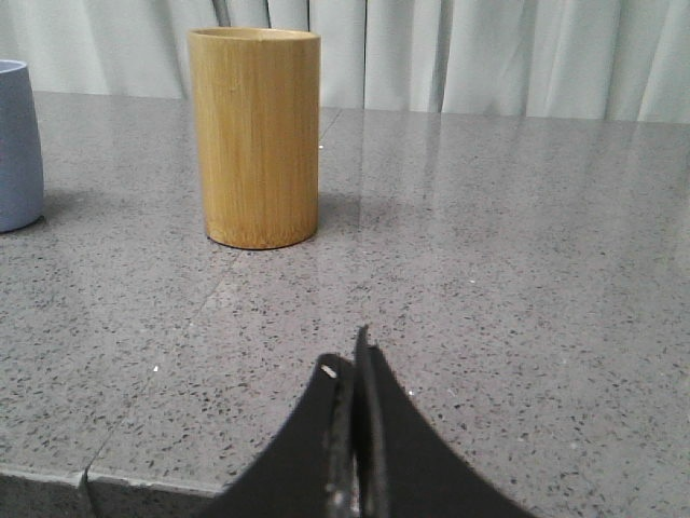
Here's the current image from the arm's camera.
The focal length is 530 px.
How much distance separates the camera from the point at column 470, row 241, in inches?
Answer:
roughly 14.6 in
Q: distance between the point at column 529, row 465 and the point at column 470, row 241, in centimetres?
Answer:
roughly 19.3 cm
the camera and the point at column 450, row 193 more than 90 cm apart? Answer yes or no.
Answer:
no
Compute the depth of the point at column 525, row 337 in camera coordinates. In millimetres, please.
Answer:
roughly 269 mm
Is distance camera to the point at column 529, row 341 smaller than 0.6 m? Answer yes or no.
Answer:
yes
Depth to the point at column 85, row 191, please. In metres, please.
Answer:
roughly 0.443 m
